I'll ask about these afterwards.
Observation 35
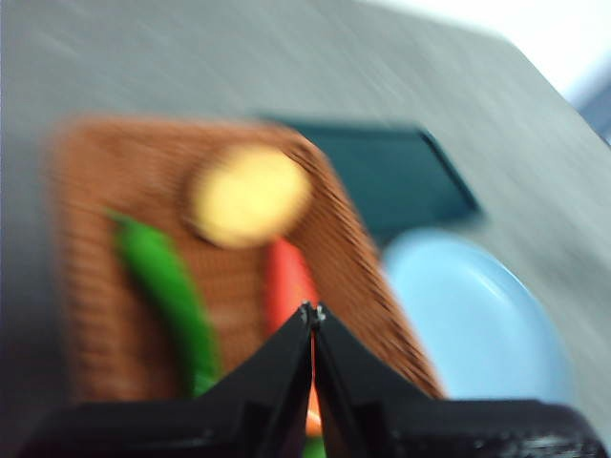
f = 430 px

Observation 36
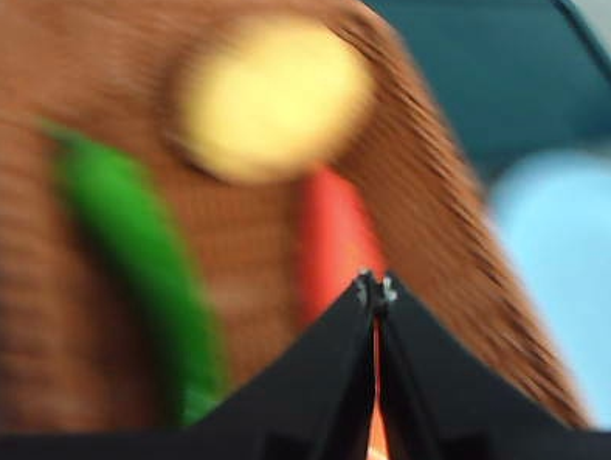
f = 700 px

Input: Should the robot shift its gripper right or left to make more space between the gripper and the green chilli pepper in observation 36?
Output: Right
